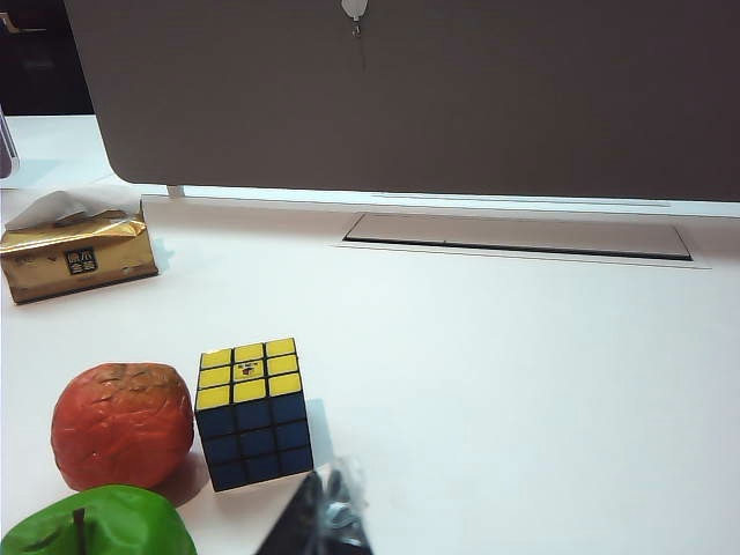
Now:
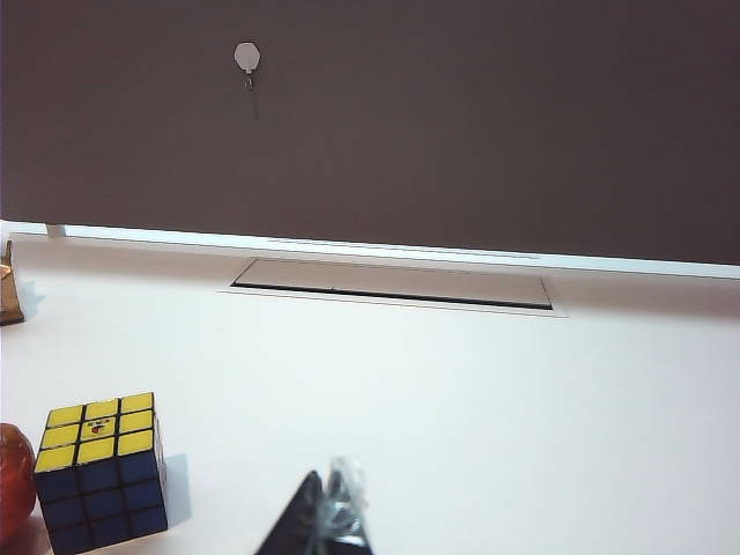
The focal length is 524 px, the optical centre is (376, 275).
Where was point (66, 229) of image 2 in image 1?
[185, 190]
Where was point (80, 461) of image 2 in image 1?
[236, 401]
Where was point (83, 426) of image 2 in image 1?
[234, 368]
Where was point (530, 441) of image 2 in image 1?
[683, 399]
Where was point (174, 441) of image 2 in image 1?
[311, 385]
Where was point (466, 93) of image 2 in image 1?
[593, 22]
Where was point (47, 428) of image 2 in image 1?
[202, 369]
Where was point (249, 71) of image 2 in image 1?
[356, 18]
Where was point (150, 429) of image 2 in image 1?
[297, 372]
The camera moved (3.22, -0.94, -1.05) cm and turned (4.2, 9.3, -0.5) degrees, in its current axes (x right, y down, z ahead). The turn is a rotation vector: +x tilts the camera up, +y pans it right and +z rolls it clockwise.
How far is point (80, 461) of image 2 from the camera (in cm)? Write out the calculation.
Match in image 1: (236, 401)
Lens distortion: small
Corrected for the turn = (236, 401) rotated by (-4.2, -9.3, 0.5) degrees = (134, 450)
Shift in x = 134 - 80 = 54 px
Pixels from centre = 134 - 376 = -242 px
Depth = (focal length * move right - pixels from centre * move ahead) / shift = (524 * 3.22 - (-242) * (-1.05)) / 54 = (1687.28 - 254.1) / 54 = 1433.18 / 54 = 26.5 cm
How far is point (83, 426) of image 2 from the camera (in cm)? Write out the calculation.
Match in image 1: (234, 368)
Lens distortion: small
Corrected for the turn = (234, 368) rotated by (-4.2, -9.3, 0.5) degrees = (133, 414)
Shift in x = 133 - 83 = 50 px
Pixels from centre = 133 - 376 = -243 px
Depth = (focal length * move right - pixels from centre * move ahead) / shift = (524 * 3.22 - (-243) * (-1.05)) / 50 = (1687.28 - 255.15) / 50 = 1432.13 / 50 = 28.6 cm
